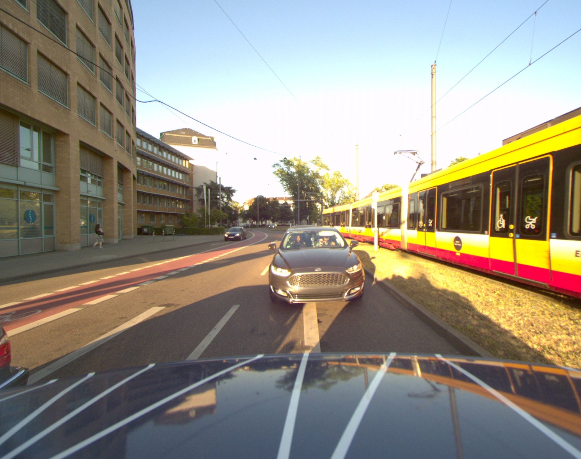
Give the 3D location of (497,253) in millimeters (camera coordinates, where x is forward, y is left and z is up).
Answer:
(5514, -4709, -541)

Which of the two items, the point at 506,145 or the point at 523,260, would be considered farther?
the point at 506,145

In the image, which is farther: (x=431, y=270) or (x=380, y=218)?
(x=380, y=218)

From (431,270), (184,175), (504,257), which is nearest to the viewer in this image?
(504,257)

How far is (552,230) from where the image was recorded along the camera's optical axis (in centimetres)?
418

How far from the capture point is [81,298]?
21.9 feet

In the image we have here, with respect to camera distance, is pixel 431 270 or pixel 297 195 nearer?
pixel 431 270

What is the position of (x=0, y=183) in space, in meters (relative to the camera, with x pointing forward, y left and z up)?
(12.25, 12.78, 2.04)

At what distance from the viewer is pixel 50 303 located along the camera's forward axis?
251 inches

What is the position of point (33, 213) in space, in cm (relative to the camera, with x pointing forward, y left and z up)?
(1426, 1327, 83)

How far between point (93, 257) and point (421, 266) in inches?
621

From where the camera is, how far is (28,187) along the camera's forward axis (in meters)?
13.5

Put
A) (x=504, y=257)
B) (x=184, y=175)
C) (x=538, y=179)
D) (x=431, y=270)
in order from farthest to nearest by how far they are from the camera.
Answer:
(x=184, y=175) → (x=431, y=270) → (x=504, y=257) → (x=538, y=179)

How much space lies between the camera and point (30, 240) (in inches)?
554

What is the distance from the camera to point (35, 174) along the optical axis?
47.1 feet

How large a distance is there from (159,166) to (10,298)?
45897 mm

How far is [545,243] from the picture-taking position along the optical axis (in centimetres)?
428

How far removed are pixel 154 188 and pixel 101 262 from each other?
1480 inches

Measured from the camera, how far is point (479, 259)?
20.2 ft

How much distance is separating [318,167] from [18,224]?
223ft

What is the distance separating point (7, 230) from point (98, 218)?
799 centimetres

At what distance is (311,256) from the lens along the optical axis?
5248 millimetres

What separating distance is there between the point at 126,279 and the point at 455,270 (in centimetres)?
1109
